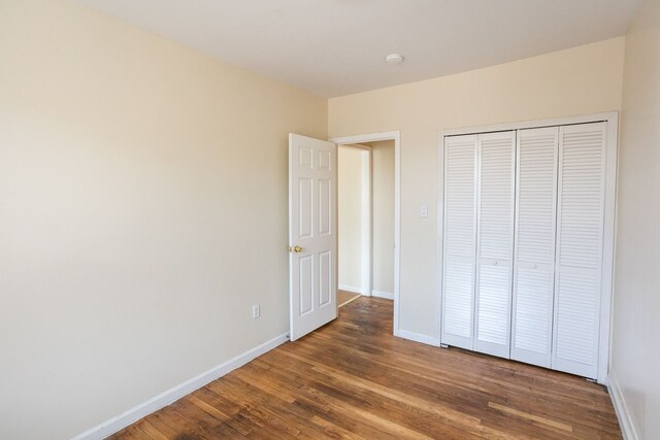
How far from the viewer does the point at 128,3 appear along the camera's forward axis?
187 cm

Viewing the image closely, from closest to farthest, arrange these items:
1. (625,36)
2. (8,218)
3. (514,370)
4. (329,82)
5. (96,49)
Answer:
(8,218)
(96,49)
(625,36)
(514,370)
(329,82)

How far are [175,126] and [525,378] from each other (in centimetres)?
321

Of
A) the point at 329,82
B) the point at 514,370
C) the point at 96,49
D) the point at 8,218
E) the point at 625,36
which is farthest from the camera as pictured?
the point at 329,82

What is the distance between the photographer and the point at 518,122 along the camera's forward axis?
8.99 feet

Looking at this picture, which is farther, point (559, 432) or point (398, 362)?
point (398, 362)

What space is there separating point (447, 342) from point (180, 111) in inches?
118

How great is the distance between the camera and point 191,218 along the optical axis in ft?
8.07

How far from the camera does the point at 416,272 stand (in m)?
3.33

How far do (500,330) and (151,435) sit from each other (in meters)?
2.72

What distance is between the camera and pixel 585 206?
251 cm

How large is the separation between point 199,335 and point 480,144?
2.77 metres

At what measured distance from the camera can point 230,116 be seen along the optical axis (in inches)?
107

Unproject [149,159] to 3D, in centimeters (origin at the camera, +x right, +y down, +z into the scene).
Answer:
(-118, -40, 220)

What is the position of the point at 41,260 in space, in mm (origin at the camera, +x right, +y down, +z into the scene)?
(-1498, 209, 1751)

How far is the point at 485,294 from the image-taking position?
2963 millimetres

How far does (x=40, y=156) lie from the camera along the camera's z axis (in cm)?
173

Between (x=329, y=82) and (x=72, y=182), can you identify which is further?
(x=329, y=82)

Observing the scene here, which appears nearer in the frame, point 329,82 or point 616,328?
point 616,328

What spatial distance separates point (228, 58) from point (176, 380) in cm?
244

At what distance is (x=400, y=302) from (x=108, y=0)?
3.22 metres

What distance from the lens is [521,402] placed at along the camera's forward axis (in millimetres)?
2307

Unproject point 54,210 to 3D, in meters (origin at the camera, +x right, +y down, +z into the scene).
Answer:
(-1.46, -0.05, 1.78)
